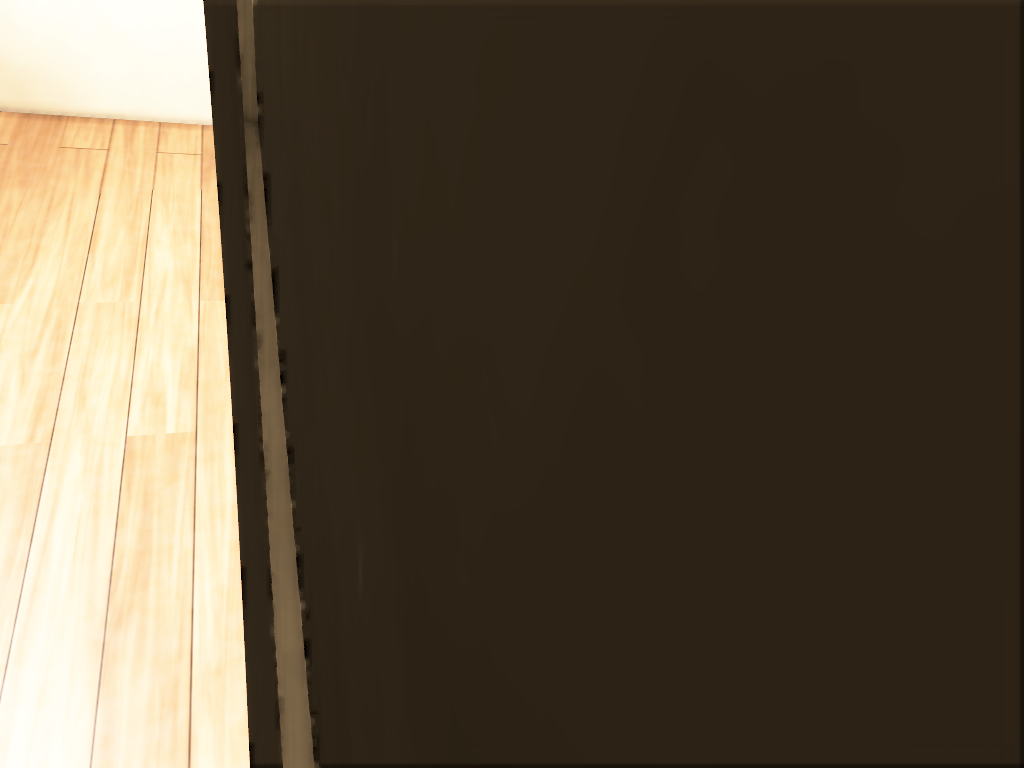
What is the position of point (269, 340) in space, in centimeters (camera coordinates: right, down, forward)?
(-63.4, -11.4, 180.2)

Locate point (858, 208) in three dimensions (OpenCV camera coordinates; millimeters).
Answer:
(30, -15, 59)

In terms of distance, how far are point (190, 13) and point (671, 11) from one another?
2.662 meters

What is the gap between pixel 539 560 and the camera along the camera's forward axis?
0.135 metres

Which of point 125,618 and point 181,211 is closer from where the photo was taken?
point 125,618

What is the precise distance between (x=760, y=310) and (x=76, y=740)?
1372mm

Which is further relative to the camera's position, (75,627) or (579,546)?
(75,627)

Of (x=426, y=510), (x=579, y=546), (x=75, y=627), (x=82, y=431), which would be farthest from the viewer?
(x=82, y=431)

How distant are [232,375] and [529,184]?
4.52 inches

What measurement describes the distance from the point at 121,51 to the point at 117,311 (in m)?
1.065

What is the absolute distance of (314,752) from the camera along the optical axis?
1.117 meters

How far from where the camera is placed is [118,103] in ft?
7.758

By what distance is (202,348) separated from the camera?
1.733 metres

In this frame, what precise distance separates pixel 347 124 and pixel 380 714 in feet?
1.001

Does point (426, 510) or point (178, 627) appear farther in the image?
point (178, 627)

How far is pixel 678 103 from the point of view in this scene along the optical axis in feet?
0.273

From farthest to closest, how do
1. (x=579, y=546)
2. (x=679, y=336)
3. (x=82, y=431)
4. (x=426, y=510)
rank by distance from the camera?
(x=82, y=431)
(x=426, y=510)
(x=579, y=546)
(x=679, y=336)

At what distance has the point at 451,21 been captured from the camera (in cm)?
17.0

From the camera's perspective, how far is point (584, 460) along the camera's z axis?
11.3 centimetres

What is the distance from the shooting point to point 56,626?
120.4cm

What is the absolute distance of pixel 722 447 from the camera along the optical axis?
0.079 meters

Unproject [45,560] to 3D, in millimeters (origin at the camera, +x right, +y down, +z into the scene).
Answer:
(-867, 328, 1281)

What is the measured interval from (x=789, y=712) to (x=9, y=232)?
2335mm
